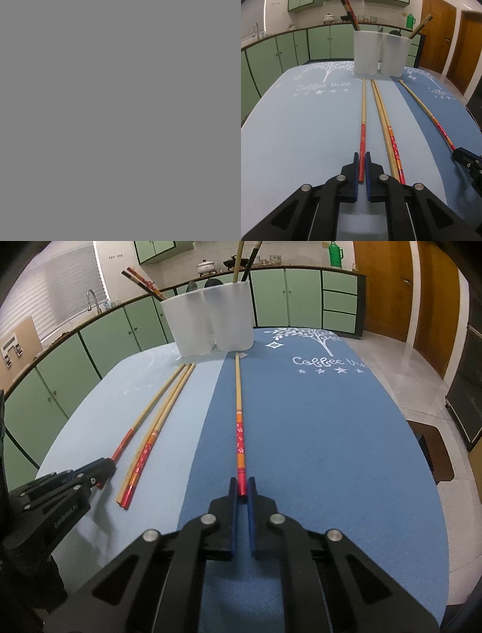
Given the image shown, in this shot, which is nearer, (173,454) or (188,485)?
(188,485)

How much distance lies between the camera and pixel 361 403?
0.172 metres

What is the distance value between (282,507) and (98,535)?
16.6cm

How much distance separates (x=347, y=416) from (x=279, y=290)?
1970 millimetres

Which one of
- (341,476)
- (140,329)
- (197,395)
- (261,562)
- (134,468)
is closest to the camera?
(261,562)

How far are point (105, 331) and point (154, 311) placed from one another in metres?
0.666

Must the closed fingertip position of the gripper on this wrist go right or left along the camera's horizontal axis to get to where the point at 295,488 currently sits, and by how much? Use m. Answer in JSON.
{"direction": "right", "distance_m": 0.037}

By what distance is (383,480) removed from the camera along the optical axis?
0.113 metres

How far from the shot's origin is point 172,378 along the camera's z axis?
0.263 metres

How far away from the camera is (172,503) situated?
131 millimetres

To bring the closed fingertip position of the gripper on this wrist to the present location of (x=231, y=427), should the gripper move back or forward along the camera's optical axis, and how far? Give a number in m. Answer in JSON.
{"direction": "forward", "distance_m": 0.045}

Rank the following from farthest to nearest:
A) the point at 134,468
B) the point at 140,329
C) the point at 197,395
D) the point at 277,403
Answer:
the point at 140,329 > the point at 197,395 > the point at 277,403 > the point at 134,468

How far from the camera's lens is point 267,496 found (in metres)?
0.125

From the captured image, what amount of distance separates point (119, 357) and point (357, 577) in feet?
5.886

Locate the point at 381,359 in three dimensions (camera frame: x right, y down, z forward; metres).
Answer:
(1.283, -0.723, 1.219)

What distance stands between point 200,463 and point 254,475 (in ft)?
0.154

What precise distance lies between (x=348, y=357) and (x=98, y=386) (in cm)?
53.9

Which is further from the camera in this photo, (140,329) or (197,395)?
(140,329)

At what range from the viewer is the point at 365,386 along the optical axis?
0.622 ft

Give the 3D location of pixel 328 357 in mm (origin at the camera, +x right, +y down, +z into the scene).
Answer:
(133, -124, 244)

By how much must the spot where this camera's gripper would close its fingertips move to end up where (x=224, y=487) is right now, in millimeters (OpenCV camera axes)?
(-15, 0, 6)

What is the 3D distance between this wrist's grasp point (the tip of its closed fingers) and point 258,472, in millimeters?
18

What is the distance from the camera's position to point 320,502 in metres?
0.115

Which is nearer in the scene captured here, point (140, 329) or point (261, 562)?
point (261, 562)

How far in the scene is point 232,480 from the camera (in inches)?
4.72

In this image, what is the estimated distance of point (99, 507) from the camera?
13.3 centimetres

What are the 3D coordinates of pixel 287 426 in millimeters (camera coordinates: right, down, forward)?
(42, -10, 165)
